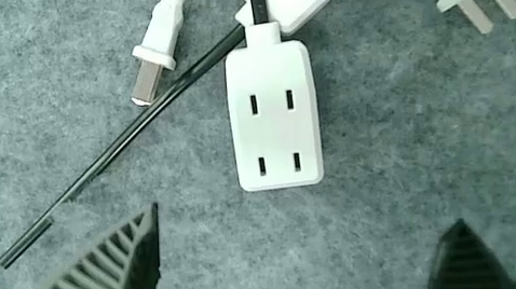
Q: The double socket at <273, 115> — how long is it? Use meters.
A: 0.056 m.
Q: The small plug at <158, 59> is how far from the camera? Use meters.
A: 0.174 m.
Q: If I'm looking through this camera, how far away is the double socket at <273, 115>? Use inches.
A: 6.4 in.
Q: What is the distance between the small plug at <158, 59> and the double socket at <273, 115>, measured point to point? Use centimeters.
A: 4.6 cm.
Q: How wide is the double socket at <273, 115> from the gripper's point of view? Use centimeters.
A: 2.9 cm.
